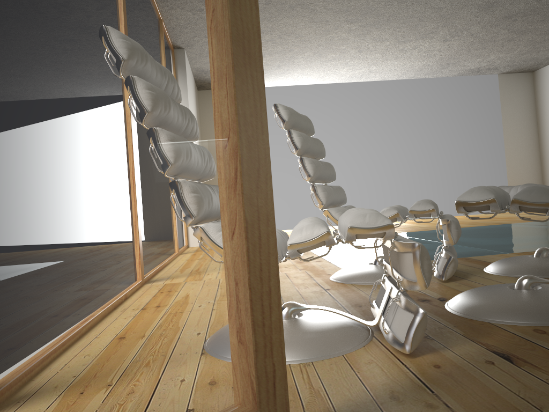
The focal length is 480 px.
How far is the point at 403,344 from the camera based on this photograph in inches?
49.1

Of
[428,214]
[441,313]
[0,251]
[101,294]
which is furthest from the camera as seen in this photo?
[428,214]

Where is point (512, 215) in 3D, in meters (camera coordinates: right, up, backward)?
(3.64, -0.36, -7.27)

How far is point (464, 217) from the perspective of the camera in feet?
25.3

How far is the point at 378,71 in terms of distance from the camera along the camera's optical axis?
7.65m

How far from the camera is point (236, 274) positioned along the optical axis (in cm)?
79

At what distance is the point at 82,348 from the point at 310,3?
479 cm

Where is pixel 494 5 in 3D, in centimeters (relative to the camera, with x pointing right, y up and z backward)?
(243, 206, -527)

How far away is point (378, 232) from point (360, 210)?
0.13 m

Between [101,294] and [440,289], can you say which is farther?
[440,289]

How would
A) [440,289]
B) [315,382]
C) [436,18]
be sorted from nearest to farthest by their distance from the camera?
[315,382]
[440,289]
[436,18]

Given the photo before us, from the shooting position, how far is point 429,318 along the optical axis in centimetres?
163

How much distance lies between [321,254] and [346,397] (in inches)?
112

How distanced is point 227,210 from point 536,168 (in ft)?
29.5

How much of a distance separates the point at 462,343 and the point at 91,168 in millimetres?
1147

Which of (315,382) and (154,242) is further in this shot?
(315,382)

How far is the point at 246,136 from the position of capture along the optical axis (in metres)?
0.82

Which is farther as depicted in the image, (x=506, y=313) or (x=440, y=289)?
(x=440, y=289)

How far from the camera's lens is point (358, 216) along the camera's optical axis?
129 centimetres

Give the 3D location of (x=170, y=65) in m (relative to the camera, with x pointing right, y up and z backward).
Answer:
(-0.16, 0.19, -0.72)

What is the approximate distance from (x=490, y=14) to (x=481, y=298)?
492 centimetres

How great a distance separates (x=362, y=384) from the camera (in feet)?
3.60

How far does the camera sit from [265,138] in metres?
0.85
